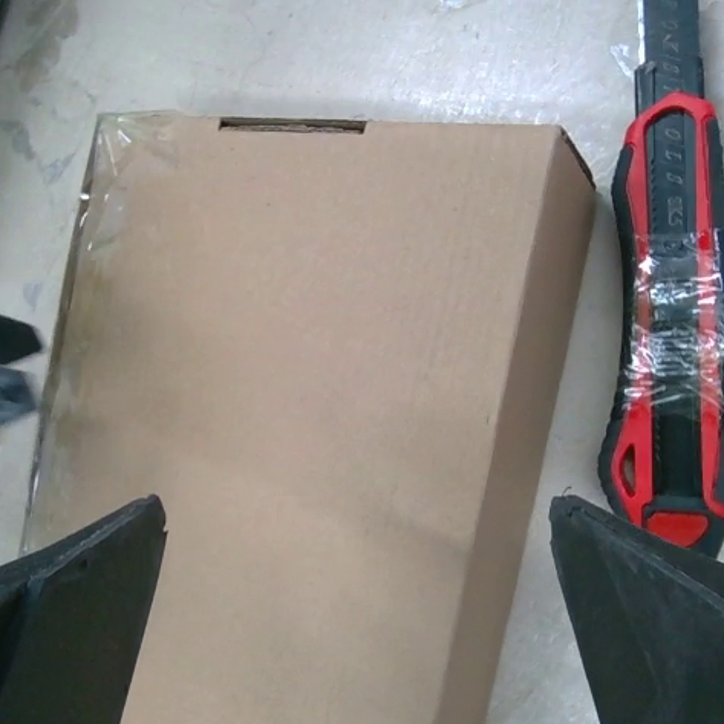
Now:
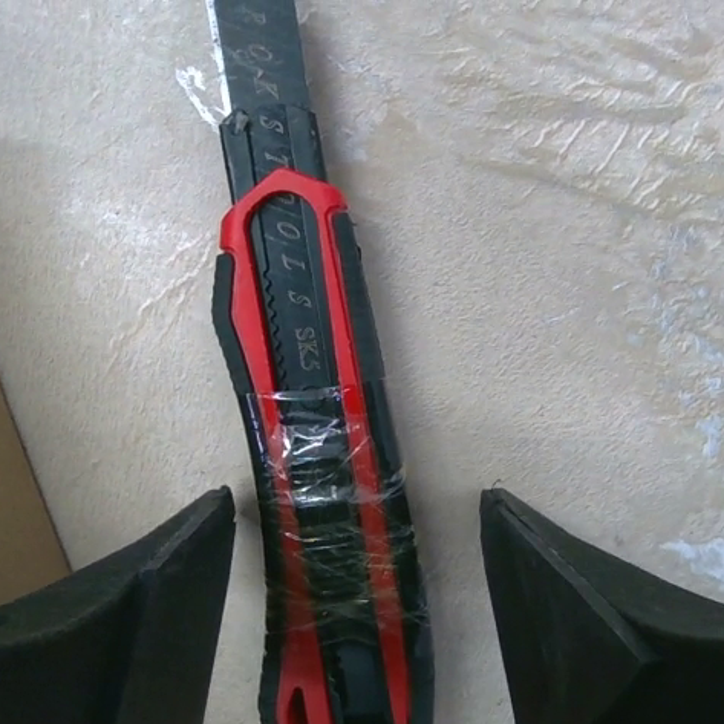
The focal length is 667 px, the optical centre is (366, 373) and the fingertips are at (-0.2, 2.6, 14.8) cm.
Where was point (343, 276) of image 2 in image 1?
[709, 161]
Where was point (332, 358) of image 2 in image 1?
[693, 217]
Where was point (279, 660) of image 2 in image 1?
[621, 420]
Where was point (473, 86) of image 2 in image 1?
out of view
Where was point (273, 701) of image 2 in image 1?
[612, 450]
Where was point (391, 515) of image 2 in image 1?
[722, 322]
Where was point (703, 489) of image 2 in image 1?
out of view
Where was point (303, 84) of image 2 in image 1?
[697, 41]
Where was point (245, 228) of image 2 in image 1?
[643, 131]
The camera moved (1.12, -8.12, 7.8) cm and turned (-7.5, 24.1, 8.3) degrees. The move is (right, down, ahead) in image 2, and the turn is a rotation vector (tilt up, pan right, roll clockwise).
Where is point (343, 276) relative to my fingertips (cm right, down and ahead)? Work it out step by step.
Same point in image 1: (709, 161)
Lens distortion: small
With the camera's turn undone = (709, 161) rotated by (7.5, -24.1, -8.3) degrees = (374, 62)
Parallax in y = 62 - 276 = -214 px
Pixels from centre = 62 - 373 = -311 px
Depth = (focal length * move down - pixels from centre * move ahead) / parallax = (667 * (-8.12) - (-311) * 7.8) / (-214) = (-5416.04 - (-2425.8)) / (-214) = -2990.24 / (-214) = 14.0 cm
Right of the camera = (x - centre x) * depth / focal length = (343 - 366) * 14.0 / 667 = -0.5 cm
Down from the camera = (y - centre y) * depth / focal length = (276 - 373) * 14.0 / 667 = -2.0 cm
From the fingertips = (right, down, depth) - fingertips = (-0.5, -2.0, 14.0) - (-0.2, 2.6, 14.8) = (-0.3, -4.6, -0.8) cm
If I closed now, would that point be between the fingertips? no
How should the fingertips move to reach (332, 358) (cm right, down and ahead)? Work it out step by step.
Same point in image 1: (693, 217)
Lens distortion: small
With the camera's turn undone = (693, 217) rotated by (7.5, -24.1, -8.3) degrees = (367, 117)
Parallax in y = 117 - 358 = -241 px
Pixels from centre = 117 - 373 = -256 px
Depth = (focal length * move down - pixels from centre * move ahead) / parallax = (667 * (-8.12) - (-256) * 7.8) / (-241) = (-5416.04 - (-1996.8)) / (-241) = -3419.24 / (-241) = 14.2 cm
Right of the camera = (x - centre x) * depth / focal length = (332 - 366) * 14.2 / 667 = -0.7 cm
Down from the camera = (y - centre y) * depth / focal length = (358 - 373) * 14.2 / 667 = -0.3 cm
From the fingertips = (right, down, depth) - fingertips = (-0.7, -0.3, 14.2) - (-0.2, 2.6, 14.8) = (-0.5, -2.9, -0.6) cm
If I closed now, would that point be between the fingertips? no
